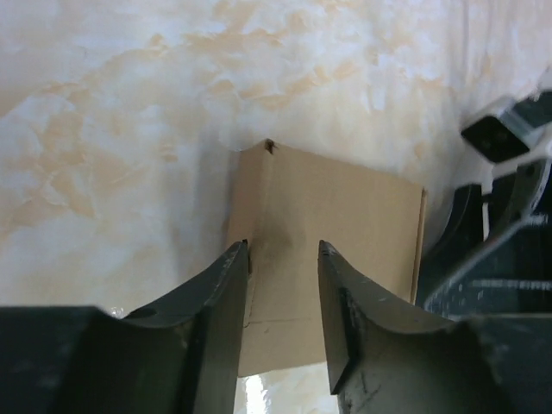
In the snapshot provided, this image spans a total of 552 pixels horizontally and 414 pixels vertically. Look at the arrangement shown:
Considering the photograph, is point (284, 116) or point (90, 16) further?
point (284, 116)

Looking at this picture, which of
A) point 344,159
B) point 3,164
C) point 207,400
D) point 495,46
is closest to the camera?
point 207,400

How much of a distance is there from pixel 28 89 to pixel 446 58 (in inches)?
10.66

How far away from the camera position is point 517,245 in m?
0.199

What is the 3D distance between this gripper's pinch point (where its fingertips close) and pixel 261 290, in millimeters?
22

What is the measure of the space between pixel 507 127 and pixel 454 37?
83mm

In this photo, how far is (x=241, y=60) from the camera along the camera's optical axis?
0.176 m

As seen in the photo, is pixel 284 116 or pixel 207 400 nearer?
pixel 207 400

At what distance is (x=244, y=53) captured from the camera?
0.176 meters

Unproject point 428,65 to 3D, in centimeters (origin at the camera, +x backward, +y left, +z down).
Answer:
(-25.0, -11.0, -10.6)

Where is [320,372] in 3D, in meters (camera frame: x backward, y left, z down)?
(-0.227, -0.027, 0.112)

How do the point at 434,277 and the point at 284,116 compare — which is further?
the point at 434,277

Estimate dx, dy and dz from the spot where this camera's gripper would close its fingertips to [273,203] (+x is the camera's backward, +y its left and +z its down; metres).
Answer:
(-0.009, 0.004, -0.021)

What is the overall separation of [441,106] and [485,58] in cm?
7.3

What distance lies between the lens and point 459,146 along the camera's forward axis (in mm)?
279

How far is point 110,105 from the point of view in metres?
0.148

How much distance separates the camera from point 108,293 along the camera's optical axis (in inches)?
6.10

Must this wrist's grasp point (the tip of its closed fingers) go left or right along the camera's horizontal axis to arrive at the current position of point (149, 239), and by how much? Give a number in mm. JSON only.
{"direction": "left", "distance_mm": 64}

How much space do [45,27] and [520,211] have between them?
0.840 ft

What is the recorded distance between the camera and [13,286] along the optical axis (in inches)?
5.38

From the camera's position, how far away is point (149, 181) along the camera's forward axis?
0.522 ft

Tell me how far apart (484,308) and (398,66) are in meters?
0.166

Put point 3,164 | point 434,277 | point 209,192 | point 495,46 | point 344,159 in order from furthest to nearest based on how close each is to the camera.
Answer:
point 495,46
point 434,277
point 344,159
point 209,192
point 3,164

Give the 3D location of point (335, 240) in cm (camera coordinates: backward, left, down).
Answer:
(-18.2, -3.0, 1.8)

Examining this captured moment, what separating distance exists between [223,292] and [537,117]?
25.8cm

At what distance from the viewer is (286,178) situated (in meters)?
0.163

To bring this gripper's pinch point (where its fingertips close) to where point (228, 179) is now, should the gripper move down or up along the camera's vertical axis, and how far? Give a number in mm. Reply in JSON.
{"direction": "up", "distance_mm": 34}
